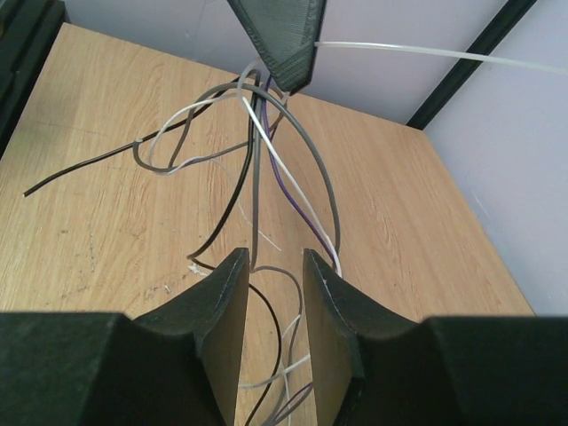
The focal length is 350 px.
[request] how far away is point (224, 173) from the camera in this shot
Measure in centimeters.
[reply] About 44.5 cm.
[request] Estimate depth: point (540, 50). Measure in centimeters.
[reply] Approximately 60.4 cm.
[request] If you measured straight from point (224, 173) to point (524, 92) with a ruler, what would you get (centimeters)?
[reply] roughly 56.3 cm
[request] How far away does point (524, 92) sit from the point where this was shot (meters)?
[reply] Depth: 0.620 m.
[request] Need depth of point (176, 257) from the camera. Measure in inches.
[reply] 13.5 in or so.
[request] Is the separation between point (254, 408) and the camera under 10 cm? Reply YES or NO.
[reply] NO
